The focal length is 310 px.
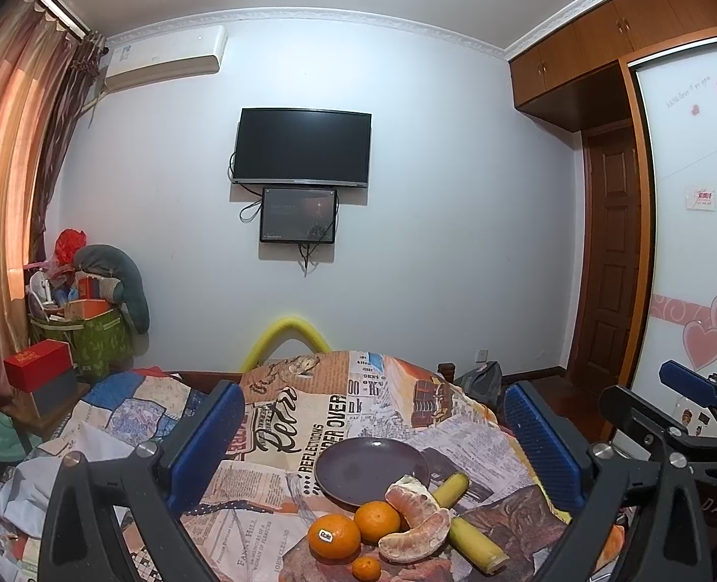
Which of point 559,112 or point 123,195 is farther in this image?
point 559,112

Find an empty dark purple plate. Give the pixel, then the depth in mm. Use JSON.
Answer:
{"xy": [372, 470], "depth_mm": 478}

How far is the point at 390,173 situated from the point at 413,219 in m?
0.303

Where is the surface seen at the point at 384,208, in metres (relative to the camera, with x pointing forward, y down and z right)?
(1.717, -0.467, 0.142)

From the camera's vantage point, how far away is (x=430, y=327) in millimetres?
1886

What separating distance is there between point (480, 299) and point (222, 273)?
157.8 cm

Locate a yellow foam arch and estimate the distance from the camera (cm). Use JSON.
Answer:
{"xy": [288, 324], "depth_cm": 167.0}

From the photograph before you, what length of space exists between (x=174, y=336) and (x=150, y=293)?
286 mm

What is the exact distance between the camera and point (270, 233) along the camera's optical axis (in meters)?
1.548

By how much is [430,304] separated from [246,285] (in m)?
1.078

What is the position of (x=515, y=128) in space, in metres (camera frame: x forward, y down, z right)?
(1.797, -1.157, 1.092)

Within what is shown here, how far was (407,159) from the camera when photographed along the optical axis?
169.9 centimetres

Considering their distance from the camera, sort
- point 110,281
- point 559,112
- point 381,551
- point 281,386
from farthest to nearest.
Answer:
point 559,112
point 110,281
point 281,386
point 381,551

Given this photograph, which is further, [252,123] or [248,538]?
[252,123]

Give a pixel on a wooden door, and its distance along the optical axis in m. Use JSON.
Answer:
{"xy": [611, 267], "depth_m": 1.679}

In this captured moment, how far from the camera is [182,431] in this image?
0.079m

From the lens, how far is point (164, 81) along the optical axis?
134.2cm

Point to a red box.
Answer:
(39, 366)

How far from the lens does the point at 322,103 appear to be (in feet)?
5.123

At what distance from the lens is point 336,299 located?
68.66 inches

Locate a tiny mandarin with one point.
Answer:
[365,569]

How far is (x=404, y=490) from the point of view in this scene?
0.359 m
